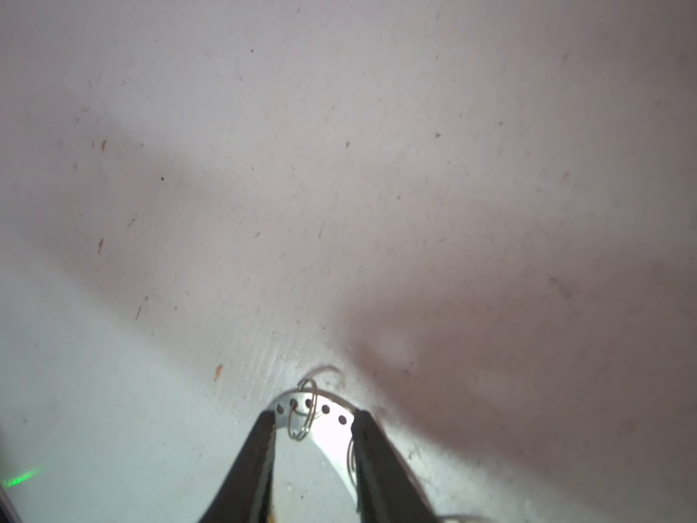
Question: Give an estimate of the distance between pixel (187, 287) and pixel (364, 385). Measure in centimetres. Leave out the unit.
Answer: 10.7

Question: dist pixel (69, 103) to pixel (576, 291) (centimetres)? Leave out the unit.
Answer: 31.7

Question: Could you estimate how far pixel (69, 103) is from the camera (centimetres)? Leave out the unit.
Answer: 19.1

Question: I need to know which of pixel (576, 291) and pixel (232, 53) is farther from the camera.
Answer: pixel (232, 53)

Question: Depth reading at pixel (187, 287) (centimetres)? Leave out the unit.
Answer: 15.4

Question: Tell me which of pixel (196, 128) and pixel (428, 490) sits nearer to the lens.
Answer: pixel (428, 490)

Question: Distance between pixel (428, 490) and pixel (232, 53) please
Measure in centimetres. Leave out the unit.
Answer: 20.9

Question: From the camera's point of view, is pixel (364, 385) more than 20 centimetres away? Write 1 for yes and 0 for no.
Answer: 0

